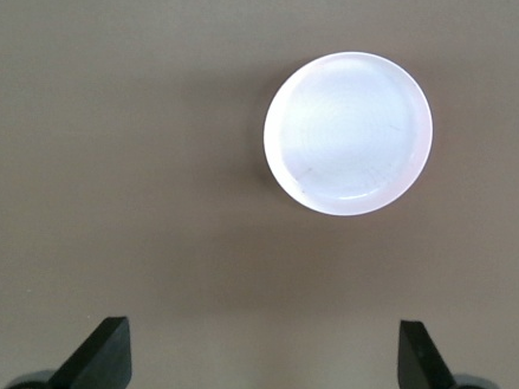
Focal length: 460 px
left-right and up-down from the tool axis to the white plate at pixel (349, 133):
0.071 m to the right; 0.055 m up
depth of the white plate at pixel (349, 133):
0.515 m
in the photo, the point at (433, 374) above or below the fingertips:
below
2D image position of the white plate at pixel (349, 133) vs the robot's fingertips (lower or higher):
higher
